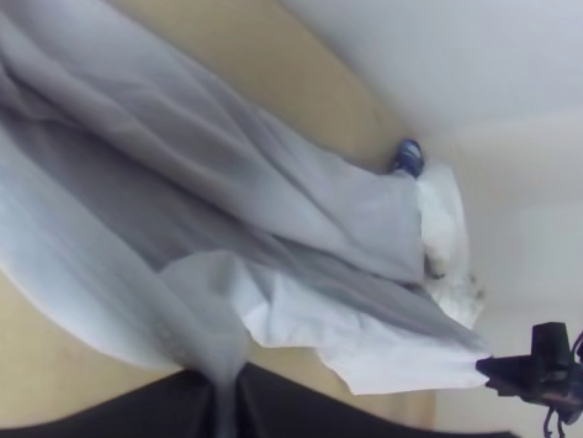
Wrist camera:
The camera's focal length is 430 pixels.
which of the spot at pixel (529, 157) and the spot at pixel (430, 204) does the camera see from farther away The spot at pixel (529, 157)
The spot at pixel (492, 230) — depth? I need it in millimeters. 1928 millimeters
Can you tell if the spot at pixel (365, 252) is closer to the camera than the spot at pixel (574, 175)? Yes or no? Yes
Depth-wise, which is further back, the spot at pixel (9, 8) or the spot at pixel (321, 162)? The spot at pixel (321, 162)
